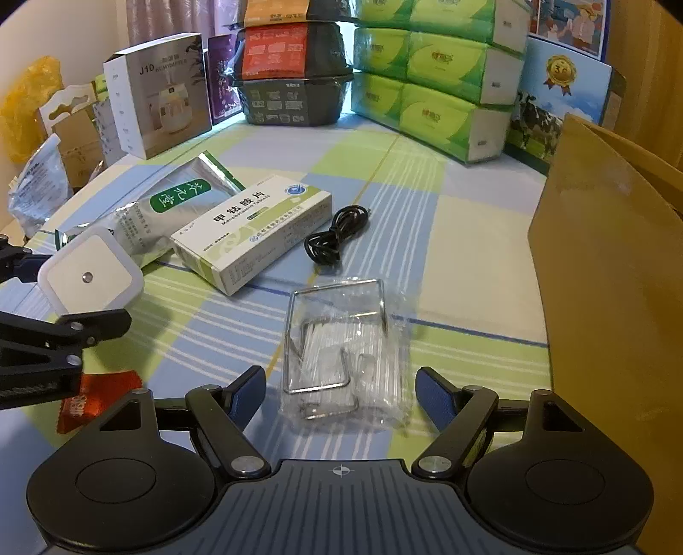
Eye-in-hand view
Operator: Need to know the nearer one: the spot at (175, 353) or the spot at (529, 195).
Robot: spot at (175, 353)
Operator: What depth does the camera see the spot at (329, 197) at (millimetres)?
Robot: 265
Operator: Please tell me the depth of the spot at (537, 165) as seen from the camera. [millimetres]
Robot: 382
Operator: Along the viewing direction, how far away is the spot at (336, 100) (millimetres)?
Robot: 436
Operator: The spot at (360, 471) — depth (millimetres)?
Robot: 56
